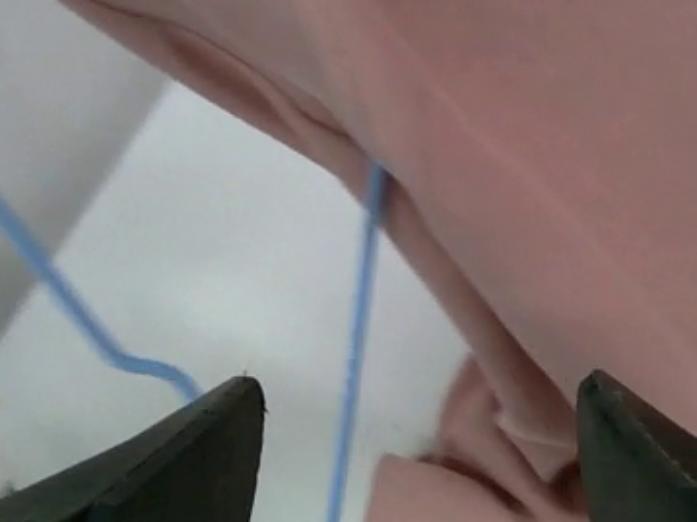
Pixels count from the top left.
Operator: Which has more distance from the camera: the spot at 74,332 or the spot at 195,418?
Robot: spot at 74,332
Operator: depth of the spot at 274,321
Answer in cm. Leave out the unit.
Robot: 46.7
Operator: Distance from camera to the spot at 134,420 minus distance to the spot at 612,113: what is it? Answer in cm. Leave out the unit.
Robot: 30.2
Operator: Need depth of the spot at 164,204 from the camera. Answer in cm. Leave out the unit.
Robot: 62.2
